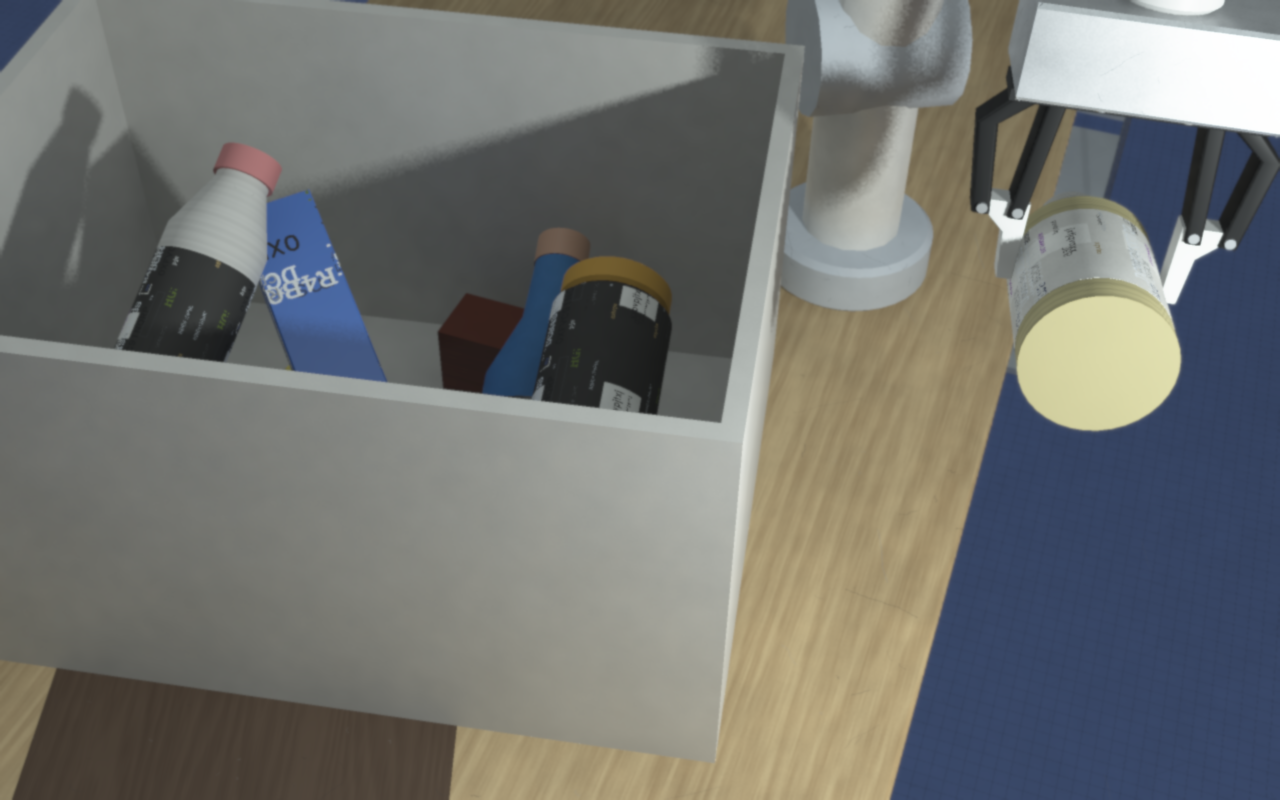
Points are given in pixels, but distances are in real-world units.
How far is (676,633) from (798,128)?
1.856 feet

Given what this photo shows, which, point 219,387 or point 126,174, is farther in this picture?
point 126,174

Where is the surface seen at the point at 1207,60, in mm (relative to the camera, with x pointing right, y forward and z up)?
(215, 587, 128)

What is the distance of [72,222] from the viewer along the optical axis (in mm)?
860

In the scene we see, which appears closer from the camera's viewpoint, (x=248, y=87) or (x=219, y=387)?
(x=219, y=387)

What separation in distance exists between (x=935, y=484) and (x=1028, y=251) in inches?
9.97

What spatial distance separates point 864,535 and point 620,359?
197mm

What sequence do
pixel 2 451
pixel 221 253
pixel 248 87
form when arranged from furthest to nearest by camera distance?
pixel 248 87 → pixel 221 253 → pixel 2 451

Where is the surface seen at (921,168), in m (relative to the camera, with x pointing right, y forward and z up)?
(0.203, 1.119, 0.167)

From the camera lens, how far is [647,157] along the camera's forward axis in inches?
34.25

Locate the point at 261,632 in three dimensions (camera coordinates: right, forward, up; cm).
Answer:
(-18.0, 73.9, -11.1)

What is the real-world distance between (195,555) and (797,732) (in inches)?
11.87

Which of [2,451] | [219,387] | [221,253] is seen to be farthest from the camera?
[221,253]

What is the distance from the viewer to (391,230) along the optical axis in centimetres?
93.5

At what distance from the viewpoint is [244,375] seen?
625 millimetres

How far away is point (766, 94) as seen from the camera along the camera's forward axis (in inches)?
32.68

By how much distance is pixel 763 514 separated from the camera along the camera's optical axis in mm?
872

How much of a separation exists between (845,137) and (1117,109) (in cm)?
34.4

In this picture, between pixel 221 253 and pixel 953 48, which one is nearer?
pixel 221 253

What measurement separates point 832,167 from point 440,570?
0.405 metres

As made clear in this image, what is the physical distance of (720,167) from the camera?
86.7 centimetres

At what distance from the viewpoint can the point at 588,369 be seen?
0.747 metres

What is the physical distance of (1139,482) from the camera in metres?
2.132
